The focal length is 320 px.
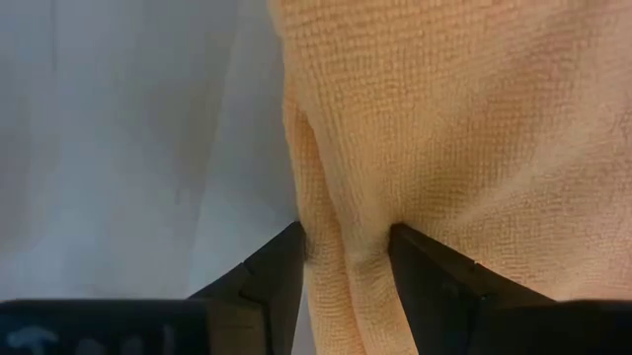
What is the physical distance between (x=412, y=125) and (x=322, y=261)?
5.3 centimetres

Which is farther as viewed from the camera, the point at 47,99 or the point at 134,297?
the point at 134,297

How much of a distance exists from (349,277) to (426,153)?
0.050m

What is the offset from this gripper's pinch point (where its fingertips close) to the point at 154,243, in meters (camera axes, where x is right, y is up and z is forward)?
(-0.067, -0.003, 0.001)

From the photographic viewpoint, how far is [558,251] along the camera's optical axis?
0.375 feet

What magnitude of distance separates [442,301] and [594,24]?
84mm

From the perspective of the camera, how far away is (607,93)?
0.094 meters

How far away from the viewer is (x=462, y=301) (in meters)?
0.062

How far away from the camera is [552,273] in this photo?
11.8 centimetres

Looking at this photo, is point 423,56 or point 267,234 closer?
point 423,56

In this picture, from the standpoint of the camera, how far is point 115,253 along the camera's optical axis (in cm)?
11.2

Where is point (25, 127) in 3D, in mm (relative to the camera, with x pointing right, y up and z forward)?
(-85, 15, 92)

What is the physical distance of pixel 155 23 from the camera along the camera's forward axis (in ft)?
0.268

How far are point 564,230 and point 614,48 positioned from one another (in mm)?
59

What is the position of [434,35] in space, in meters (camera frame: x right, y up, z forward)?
(0.031, 0.038, 0.084)

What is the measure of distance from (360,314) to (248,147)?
2.86 inches

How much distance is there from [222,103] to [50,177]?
0.198ft

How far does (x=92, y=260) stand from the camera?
0.113m

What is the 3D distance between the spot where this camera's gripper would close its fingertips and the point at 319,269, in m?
0.016

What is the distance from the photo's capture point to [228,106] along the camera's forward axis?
9.1cm

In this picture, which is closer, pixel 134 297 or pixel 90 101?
pixel 90 101

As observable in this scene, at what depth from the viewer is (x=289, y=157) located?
0.098m

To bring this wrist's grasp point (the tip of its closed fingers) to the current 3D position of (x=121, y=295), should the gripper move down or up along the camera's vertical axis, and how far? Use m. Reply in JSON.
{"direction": "down", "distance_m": 0.025}

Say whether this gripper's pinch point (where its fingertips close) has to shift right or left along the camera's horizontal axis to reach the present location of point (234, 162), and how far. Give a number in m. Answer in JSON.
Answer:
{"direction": "left", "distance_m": 0.036}

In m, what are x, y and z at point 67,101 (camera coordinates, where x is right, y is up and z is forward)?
(-0.070, 0.022, 0.089)
